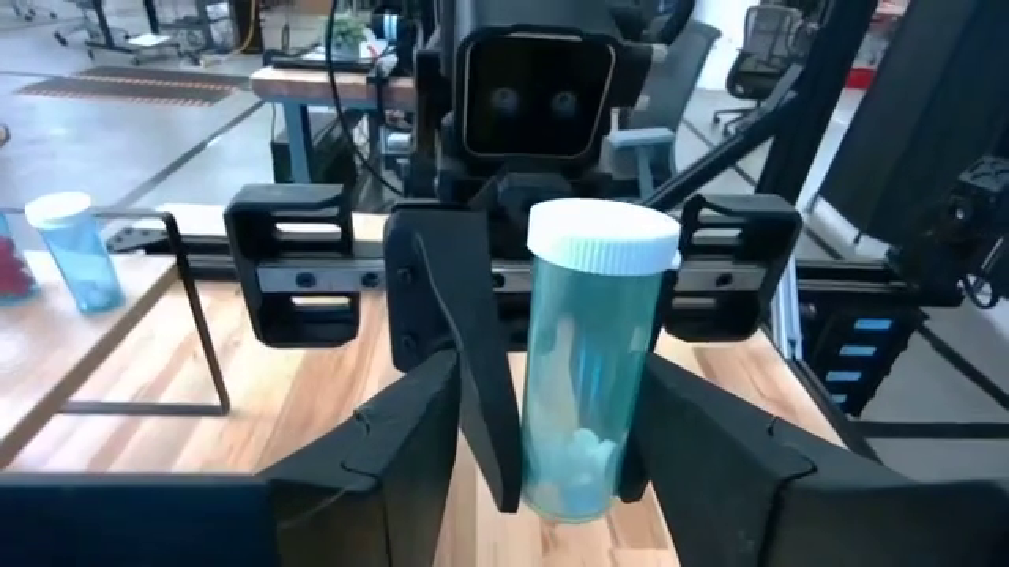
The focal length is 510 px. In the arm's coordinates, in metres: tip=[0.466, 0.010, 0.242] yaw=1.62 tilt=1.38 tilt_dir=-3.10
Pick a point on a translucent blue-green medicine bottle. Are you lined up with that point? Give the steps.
Translucent blue-green medicine bottle: pixel (604, 243)
Where the gripper would land, going straight down: (555, 376)
Offset right in the picture ~ 0.004 m
Offset up in the picture ~ -0.008 m (measured parallel to the ground, though from here the point appears above the landing spot)
Picture right, in the arm's axes = (cos(yaw), sin(yaw)) = (cos(1.62), sin(1.62)) = (-0.049, 0.999)
Picture up, in the arm's axes = (-sin(yaw), cos(yaw)) = (-0.999, -0.049)
Move = offset right * picture right + offset up * picture up = 0.004 * (-0.049, 0.999) + (-0.008) * (-0.999, -0.049) = (0.008, 0.004) m
Target = tip + move = (0.466, 0.010) + (0.008, 0.004) = (0.474, 0.014) m
Length of the move = sqrt(0.008**2 + 0.004**2) = 0.009 m
Lined up (within 0.02 m)? 0.009 < 0.02, so yes
